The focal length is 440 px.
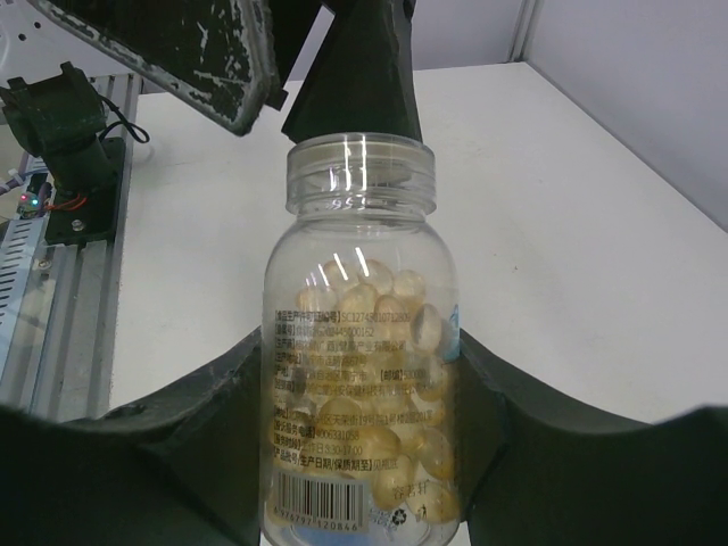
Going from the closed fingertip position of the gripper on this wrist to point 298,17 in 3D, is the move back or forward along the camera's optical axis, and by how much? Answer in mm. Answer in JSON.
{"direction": "forward", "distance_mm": 27}

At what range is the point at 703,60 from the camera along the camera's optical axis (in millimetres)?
563

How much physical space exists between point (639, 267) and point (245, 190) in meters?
0.47

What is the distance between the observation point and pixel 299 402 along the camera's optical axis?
0.09 meters

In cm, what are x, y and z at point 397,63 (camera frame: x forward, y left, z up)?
(14.4, -1.0, 7.0)

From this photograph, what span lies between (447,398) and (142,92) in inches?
32.68

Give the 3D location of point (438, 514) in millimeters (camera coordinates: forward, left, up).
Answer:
(95, -16, -52)

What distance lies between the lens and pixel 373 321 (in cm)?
9.3

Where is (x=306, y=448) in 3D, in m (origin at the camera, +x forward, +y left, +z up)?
(0.092, 0.012, -0.036)

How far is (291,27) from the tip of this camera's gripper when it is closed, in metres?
0.13

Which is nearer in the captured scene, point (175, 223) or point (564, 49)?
point (175, 223)

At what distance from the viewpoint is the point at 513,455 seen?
7.3 cm

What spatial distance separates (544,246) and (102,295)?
47.8cm

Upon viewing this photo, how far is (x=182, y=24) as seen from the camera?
10.0 centimetres

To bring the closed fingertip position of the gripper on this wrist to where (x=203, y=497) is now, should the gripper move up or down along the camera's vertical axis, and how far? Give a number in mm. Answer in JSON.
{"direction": "down", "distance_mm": 19}

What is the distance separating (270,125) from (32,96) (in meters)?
0.30

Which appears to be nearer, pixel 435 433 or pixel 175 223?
pixel 435 433

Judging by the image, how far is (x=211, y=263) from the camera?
1.533ft

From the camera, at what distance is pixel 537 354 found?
41.4 centimetres

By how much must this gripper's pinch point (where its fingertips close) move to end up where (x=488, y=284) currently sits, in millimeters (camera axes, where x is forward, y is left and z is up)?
(320, -131, 8)

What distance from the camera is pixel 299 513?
91 millimetres

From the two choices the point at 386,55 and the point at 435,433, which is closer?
the point at 435,433

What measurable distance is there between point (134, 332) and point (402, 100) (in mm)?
364

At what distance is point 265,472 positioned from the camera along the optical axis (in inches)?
4.05

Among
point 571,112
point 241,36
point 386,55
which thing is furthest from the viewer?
point 571,112

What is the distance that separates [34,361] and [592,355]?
1.660 ft

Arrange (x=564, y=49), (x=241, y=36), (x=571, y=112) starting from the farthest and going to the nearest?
1. (x=564, y=49)
2. (x=571, y=112)
3. (x=241, y=36)
